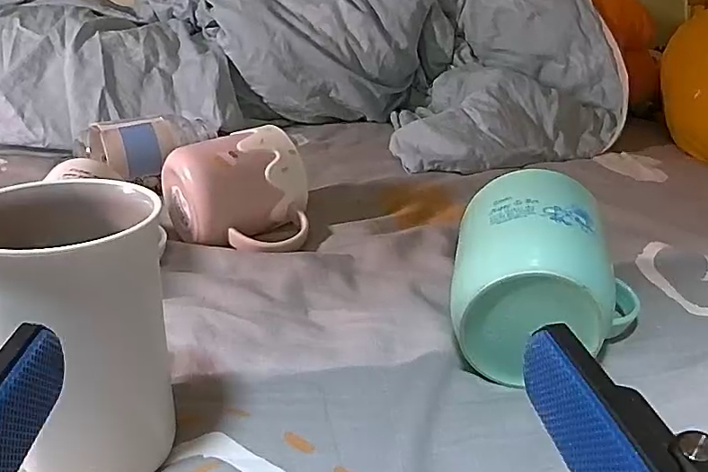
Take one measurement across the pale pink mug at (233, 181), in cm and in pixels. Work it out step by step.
Real span ≈ 8.7 cm
Edge pixels: (228, 135), (242, 249)
Span in the image = √((242 - 228)² + (249 - 135)²) = 115 px
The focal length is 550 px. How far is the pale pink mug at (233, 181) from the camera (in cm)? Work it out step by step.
Depth = focal length × real span / span in the image = 550 × 8.7 / 115 = 41.6 cm
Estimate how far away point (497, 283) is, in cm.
22.7
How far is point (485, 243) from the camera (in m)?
0.25
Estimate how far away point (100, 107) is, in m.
0.64
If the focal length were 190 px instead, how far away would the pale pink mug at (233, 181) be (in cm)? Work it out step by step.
Depth = focal length × real span / span in the image = 190 × 8.7 / 115 = 14.4 cm
